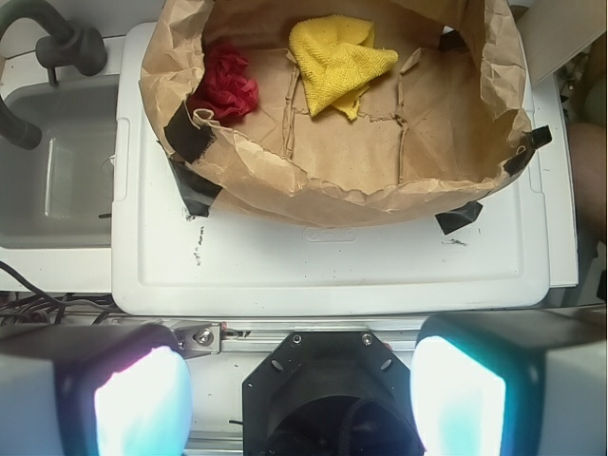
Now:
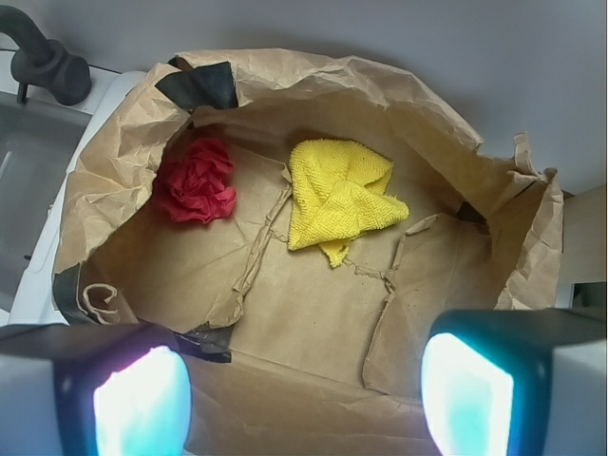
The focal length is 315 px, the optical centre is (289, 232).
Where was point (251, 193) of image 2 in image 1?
[267, 84]
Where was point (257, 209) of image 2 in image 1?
[277, 95]
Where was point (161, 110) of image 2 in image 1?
[193, 5]
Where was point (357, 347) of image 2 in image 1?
[390, 176]
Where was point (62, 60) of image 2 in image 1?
[82, 32]
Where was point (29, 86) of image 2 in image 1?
[57, 69]
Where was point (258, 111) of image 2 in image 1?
[252, 13]
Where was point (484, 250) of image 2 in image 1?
[468, 67]
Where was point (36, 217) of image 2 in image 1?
[97, 179]
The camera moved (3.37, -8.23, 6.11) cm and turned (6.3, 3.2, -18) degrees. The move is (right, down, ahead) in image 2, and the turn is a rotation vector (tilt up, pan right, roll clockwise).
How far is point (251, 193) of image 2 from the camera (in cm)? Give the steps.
Same point in image 1: (267, 84)
Lens distortion: small
Corrected for the turn = (267, 84) rotated by (-6.3, -3.2, 18) degrees = (291, 121)
Shift in y = 121 - 193 = -72 px
Pixels from centre = 121 - 232 = -111 px
Depth = (focal length * move down - pixels from centre * move ahead) / shift = (315 * (-8.23) - (-111) * 6.11) / (-72) = (-2592.45 - (-678.21)) / (-72) = -1914.24 / (-72) = 26.6 cm
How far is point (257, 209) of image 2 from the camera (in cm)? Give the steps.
Same point in image 1: (277, 95)
Lens distortion: small
Corrected for the turn = (277, 95) rotated by (-6.3, -3.2, 18) degrees = (296, 134)
Shift in y = 134 - 209 = -75 px
Pixels from centre = 134 - 232 = -98 px
Depth = (focal length * move down - pixels from centre * move ahead) / shift = (315 * (-8.23) - (-98) * 6.11) / (-75) = (-2592.45 - (-598.78)) / (-75) = -1993.67 / (-75) = 26.6 cm
